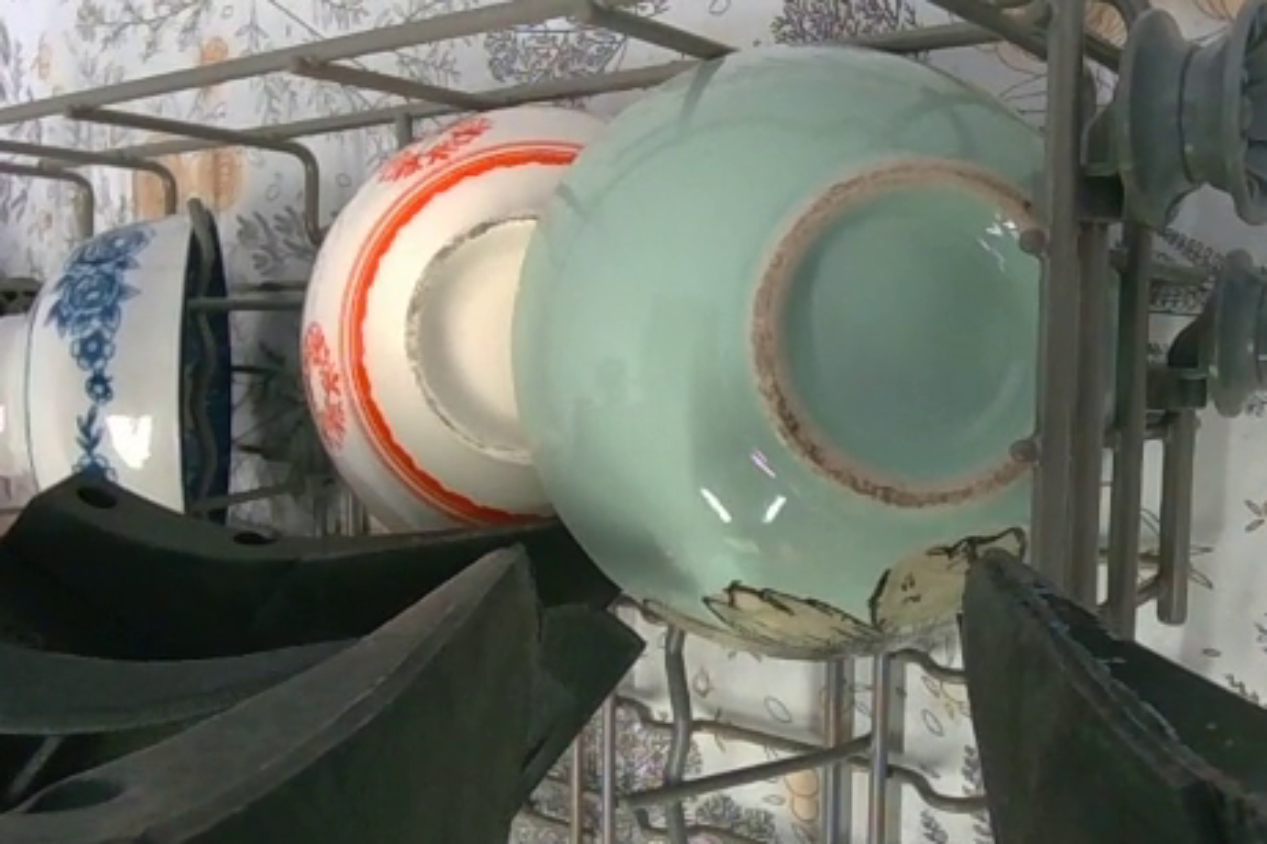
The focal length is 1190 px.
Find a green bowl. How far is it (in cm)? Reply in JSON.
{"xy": [779, 301], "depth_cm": 17.6}
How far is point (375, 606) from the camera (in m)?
0.224
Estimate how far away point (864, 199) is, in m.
0.174
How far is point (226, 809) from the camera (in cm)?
6.9
